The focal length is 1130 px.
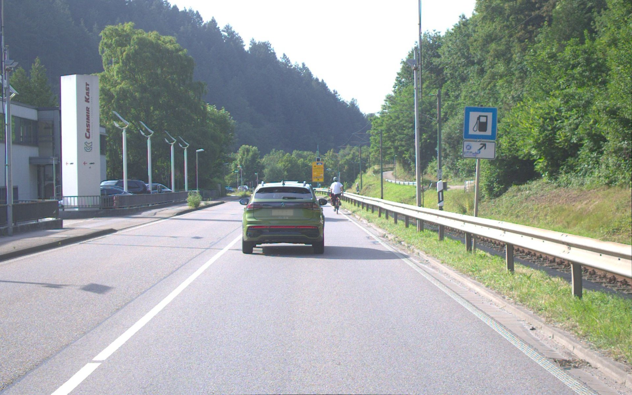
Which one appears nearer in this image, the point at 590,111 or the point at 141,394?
the point at 141,394

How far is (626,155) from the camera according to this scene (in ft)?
161

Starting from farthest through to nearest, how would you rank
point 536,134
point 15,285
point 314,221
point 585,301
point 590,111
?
point 536,134
point 590,111
point 314,221
point 15,285
point 585,301

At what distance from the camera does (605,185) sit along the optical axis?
52.5m

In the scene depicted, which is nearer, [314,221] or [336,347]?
[336,347]

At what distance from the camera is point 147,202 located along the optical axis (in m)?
53.8

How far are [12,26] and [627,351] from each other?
2308 centimetres

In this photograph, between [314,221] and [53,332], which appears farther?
[314,221]

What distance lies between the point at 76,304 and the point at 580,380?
7071 mm

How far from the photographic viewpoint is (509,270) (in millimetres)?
17390

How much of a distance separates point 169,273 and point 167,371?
371 inches

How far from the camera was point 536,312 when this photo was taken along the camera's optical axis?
500 inches

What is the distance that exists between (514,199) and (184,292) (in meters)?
52.6

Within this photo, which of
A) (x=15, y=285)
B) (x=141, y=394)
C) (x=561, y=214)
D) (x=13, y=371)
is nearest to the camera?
(x=141, y=394)

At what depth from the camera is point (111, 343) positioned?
34.4 ft

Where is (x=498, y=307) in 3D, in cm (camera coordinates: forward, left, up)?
(1384, -227, -139)

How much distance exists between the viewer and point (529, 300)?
13362mm

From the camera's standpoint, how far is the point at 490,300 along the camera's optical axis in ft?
48.4

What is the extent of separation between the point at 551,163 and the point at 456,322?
50.8 meters

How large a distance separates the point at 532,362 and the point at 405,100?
2560 inches

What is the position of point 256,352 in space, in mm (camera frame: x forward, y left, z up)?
(10099, 511, -1411)

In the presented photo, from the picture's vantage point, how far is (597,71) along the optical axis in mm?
56472

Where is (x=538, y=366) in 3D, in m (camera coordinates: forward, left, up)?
(9.34, -1.86, -1.43)
